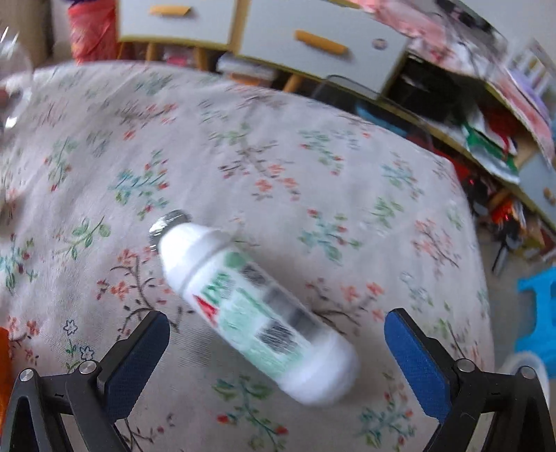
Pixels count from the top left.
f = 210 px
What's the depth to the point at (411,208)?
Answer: 19 centimeters
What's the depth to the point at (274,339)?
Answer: 8 centimeters
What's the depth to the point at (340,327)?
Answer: 12 centimeters
